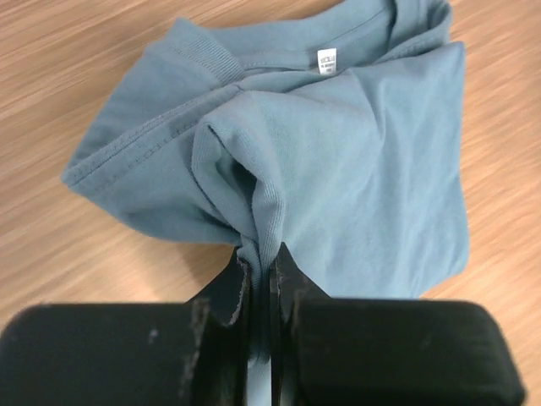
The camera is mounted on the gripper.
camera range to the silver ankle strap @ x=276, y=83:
Silver ankle strap not found
large slate blue-grey cloth t-shirt (x, y):
x=355, y=169
lens-to-spot at x=299, y=89 distance:
19.3 centimeters
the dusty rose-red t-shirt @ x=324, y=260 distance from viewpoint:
Not in this picture
the spot at x=525, y=101 distance from lens:
30.1 centimeters
